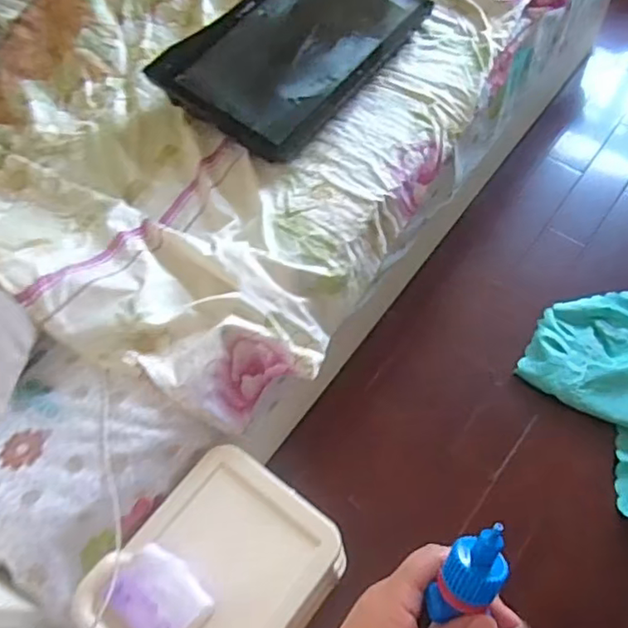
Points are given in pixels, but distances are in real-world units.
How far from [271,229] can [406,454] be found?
61.8 cm

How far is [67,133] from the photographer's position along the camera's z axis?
129.7cm

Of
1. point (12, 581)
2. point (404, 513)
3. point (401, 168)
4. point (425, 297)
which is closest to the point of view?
point (12, 581)

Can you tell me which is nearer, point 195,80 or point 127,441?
point 127,441

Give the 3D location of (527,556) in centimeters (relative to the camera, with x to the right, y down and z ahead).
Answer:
(45.1, 51.2, 122.2)

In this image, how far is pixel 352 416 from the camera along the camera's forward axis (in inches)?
54.42

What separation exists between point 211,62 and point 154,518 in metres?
0.877

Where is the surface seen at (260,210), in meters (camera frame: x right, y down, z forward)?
(-0.096, -0.189, 1.094)

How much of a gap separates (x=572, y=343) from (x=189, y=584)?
3.326ft

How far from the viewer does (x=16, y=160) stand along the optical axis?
4.159ft

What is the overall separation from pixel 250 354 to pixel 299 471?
41.0 centimetres

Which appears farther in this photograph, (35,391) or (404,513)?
(404,513)

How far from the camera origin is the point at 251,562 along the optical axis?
915 mm

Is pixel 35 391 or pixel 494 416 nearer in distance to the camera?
pixel 35 391

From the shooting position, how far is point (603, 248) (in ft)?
5.221

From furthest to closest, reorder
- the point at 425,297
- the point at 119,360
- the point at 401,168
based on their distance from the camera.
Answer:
1. the point at 425,297
2. the point at 401,168
3. the point at 119,360

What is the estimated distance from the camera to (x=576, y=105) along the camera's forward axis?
188.7cm

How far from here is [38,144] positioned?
128.4 centimetres

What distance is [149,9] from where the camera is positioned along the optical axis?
1422 mm

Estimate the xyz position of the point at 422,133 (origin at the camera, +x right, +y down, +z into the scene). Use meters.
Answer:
(0.220, -0.361, 1.185)

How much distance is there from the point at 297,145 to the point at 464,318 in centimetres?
62.0

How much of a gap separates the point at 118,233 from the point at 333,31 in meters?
0.602

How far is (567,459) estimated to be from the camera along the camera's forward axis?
4.191 ft
